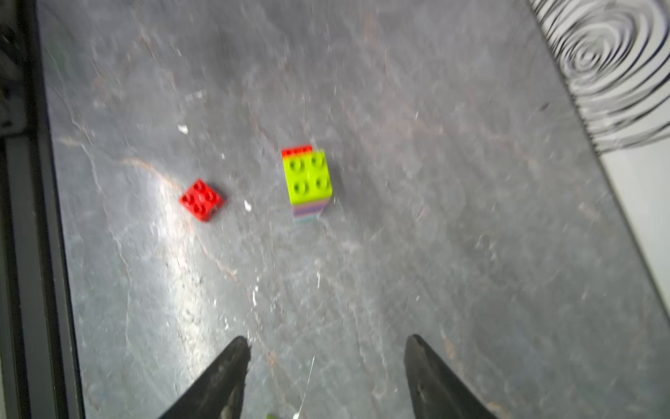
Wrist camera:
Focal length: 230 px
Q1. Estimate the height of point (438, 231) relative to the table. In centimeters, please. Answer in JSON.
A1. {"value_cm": 0.0}

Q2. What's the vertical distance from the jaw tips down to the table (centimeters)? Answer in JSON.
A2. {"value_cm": 18.1}

